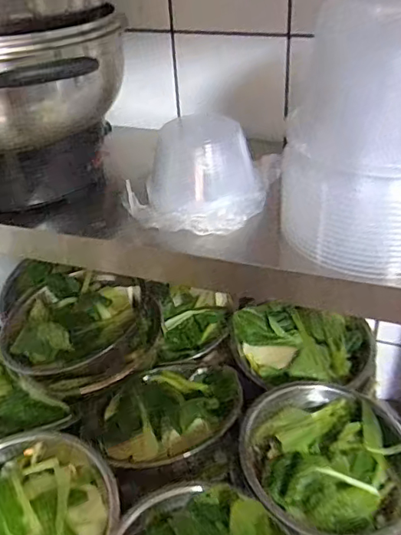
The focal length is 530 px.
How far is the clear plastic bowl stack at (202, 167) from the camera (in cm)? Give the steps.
Edge pixels: (127, 180), (276, 179)
Physical size ~ 14.5 cm
Size in the image = sqrt((276 - 127)**2 + (180 - 179)**2) = 149 px
Distance from the camera = focal length * physical size / size in the image = 530 * 14.5 / 149 = 51.6 cm
